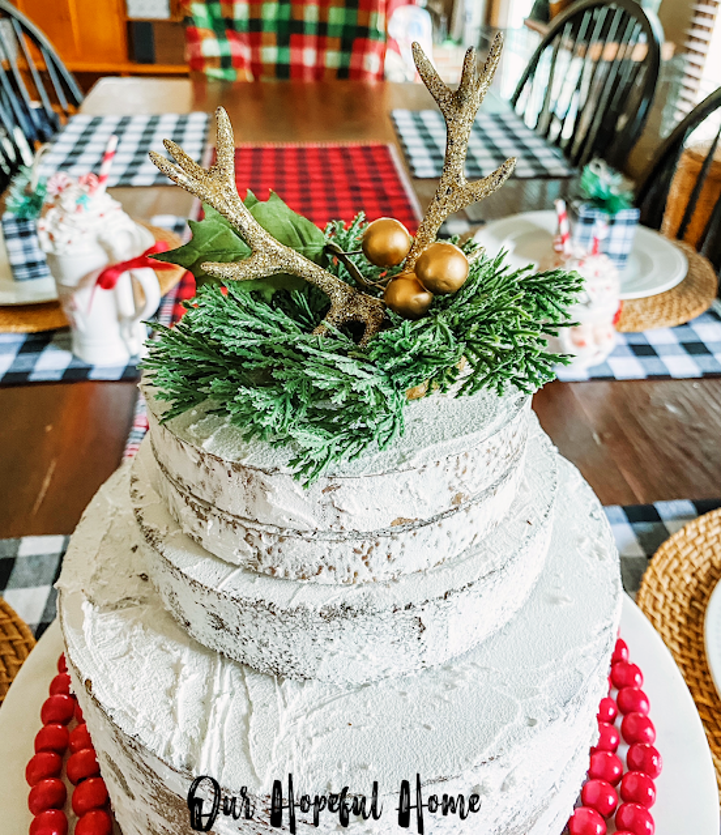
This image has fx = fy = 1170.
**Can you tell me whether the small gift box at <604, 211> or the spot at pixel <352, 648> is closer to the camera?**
the spot at pixel <352, 648>

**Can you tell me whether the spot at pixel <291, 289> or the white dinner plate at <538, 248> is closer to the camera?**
the spot at pixel <291, 289>

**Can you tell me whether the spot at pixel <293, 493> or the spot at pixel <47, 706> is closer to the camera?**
the spot at pixel <293, 493>

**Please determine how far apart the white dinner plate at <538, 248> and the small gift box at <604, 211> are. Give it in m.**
approximately 0.091 m

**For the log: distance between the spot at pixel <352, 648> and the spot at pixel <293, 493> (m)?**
approximately 0.129 m

